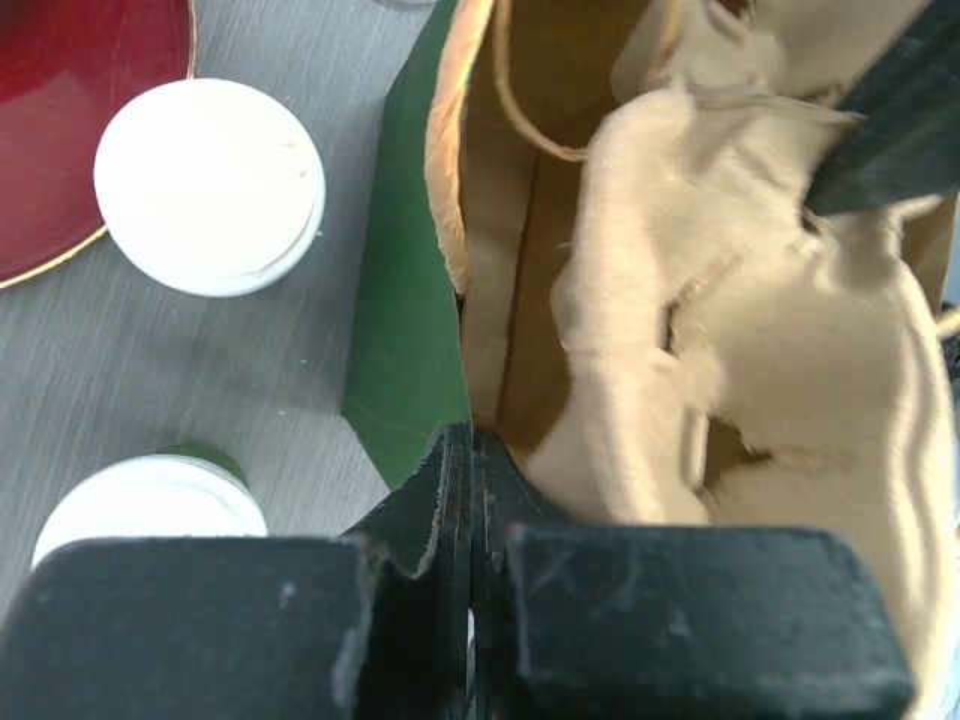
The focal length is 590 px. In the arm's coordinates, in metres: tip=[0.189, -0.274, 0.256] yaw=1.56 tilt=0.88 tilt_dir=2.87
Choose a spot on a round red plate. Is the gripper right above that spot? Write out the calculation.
Round red plate: pixel (78, 59)
Going straight down, the gripper lands at: (358, 379)
Offset right in the picture ≈ -0.151 m
Offset up in the picture ≈ 0.176 m
Picture right, in the arm's axes = (cos(yaw), sin(yaw)) = (cos(1.56), sin(1.56)) = (0.011, 1.000)
Picture up, in the arm's axes = (-sin(yaw), cos(yaw)) = (-1.000, 0.011)
Move = offset right · picture right + offset up · picture up = -0.151 · (0.011, 1.000) + 0.176 · (-1.000, 0.011) = (-0.178, -0.149) m
Target = tip + move = (0.189, -0.274) + (-0.178, -0.149) = (0.011, -0.423) m
Length of the move = √((-0.178)² + (-0.149)²) = 0.232 m
Lined up (within 0.02 m)? 0.232 ≥ 0.02, so no
